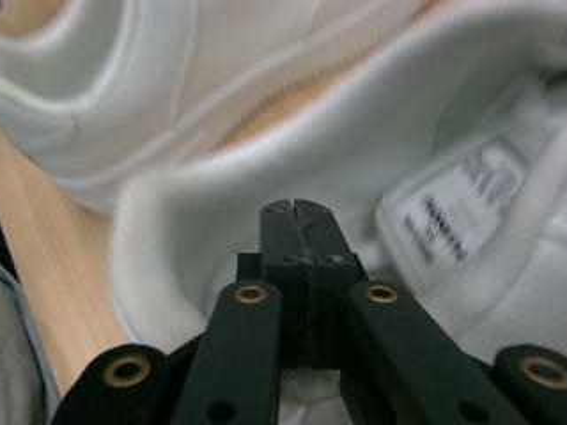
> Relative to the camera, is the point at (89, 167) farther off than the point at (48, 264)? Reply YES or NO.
NO
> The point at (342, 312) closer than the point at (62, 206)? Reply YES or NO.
YES
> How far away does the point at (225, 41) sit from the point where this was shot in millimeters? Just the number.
175
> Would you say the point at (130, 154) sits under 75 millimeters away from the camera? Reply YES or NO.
NO
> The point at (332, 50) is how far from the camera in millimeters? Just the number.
215
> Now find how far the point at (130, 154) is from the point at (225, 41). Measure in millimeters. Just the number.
71
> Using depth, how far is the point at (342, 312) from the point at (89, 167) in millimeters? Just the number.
153
